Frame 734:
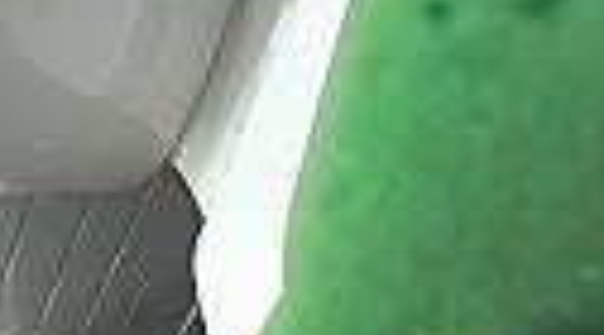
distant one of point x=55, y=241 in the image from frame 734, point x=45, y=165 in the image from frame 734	point x=55, y=241 in the image from frame 734
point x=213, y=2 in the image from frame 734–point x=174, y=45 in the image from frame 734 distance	5.2 cm
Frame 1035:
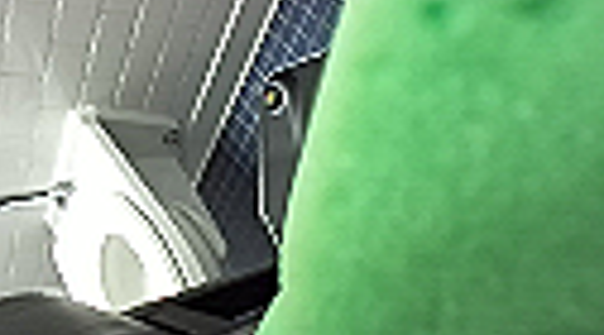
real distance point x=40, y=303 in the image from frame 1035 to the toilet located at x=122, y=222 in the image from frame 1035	64.6 cm
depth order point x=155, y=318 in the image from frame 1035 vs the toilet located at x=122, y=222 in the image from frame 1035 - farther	the toilet located at x=122, y=222 in the image from frame 1035
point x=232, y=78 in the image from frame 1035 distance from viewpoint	118.1 cm
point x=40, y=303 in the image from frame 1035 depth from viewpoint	25.2 cm
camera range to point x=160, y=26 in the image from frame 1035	95.2 cm
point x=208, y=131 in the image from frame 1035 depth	126.1 cm
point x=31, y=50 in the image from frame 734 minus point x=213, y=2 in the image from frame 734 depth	-5.7 cm
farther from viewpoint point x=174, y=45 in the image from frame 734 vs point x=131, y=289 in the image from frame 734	point x=131, y=289 in the image from frame 734
